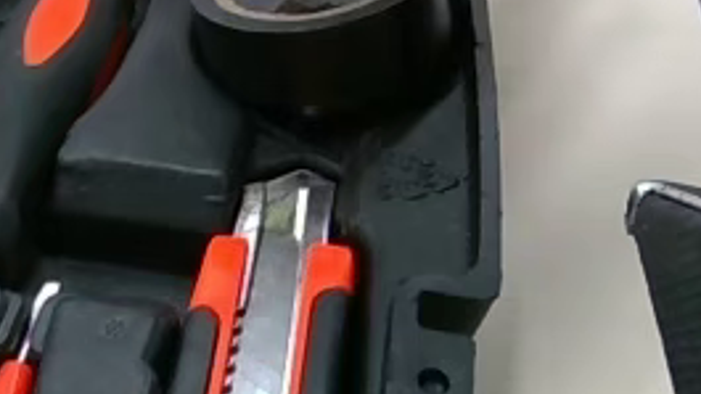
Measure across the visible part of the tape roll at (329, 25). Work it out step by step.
True size ≈ 5.5 cm
Edges: (191, 25), (451, 25)
Size in pixels = 451 - 191 = 260 px
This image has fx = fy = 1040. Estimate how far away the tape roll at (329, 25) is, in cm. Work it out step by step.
Distance from the camera = focal length · true size / size in pixels = 1040 · 5.5 / 260 = 22.0 cm
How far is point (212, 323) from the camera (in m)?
0.190
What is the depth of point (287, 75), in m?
0.215
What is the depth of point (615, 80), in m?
0.277
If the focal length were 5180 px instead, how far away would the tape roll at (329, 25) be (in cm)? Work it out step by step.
Distance from the camera = focal length · true size / size in pixels = 5180 · 5.5 / 260 = 109.6 cm
